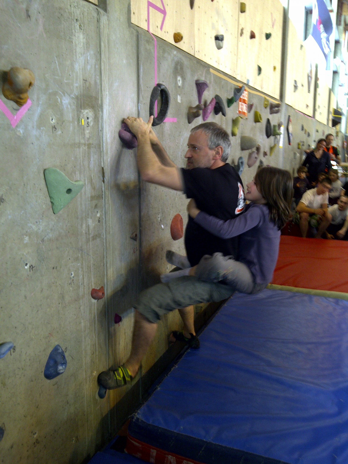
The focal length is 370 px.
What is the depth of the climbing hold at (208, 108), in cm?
274.8
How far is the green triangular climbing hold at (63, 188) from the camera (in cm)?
138.3
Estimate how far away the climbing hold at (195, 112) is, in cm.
251.4
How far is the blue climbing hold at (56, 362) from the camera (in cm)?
144.6
